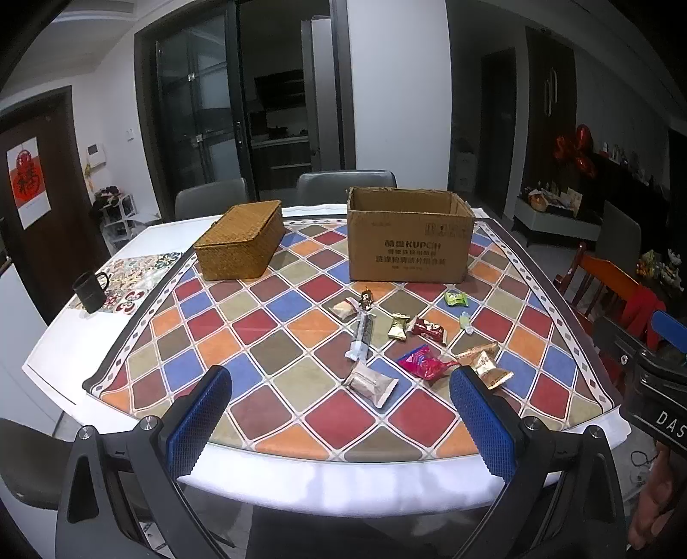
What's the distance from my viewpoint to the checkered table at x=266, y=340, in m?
0.415

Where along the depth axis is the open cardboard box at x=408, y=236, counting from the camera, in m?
0.448

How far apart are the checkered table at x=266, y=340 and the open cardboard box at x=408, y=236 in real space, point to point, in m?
0.299

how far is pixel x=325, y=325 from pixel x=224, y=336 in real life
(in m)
0.178

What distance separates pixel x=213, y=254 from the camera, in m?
0.522

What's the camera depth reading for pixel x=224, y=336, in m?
0.425

